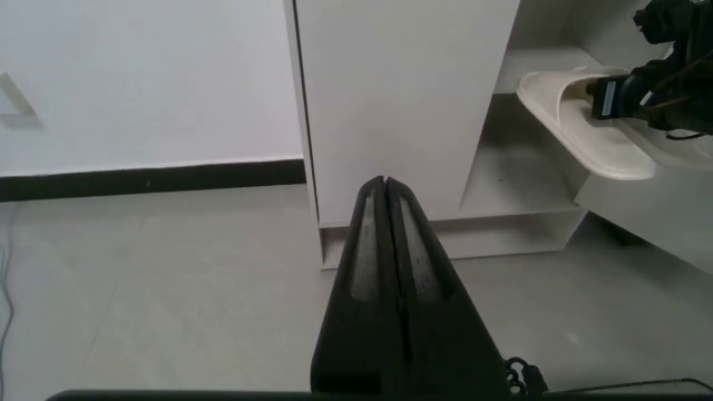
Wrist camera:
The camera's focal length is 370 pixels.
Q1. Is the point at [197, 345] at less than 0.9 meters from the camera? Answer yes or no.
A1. Yes.

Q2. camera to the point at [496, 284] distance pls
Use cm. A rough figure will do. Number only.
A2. 63

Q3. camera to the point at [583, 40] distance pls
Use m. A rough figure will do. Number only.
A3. 0.54

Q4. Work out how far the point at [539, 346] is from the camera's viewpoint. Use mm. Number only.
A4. 561

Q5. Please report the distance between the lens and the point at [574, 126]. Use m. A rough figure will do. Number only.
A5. 0.35

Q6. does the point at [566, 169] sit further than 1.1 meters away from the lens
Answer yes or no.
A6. No.

